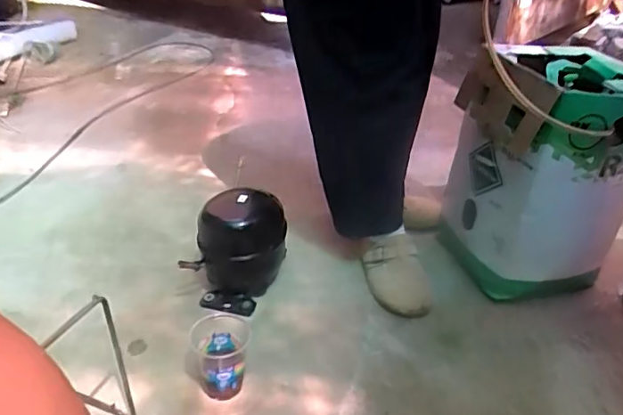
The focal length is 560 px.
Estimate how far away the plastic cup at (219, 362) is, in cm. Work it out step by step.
Edge pixels: (219, 312), (219, 400)
Physical size ≈ 13.4 cm
Size in the image = 400 − 312 = 88 px
Distance = focal length × physical size ÷ size in the image = 560 × 13.4 ÷ 88 = 85.3 cm
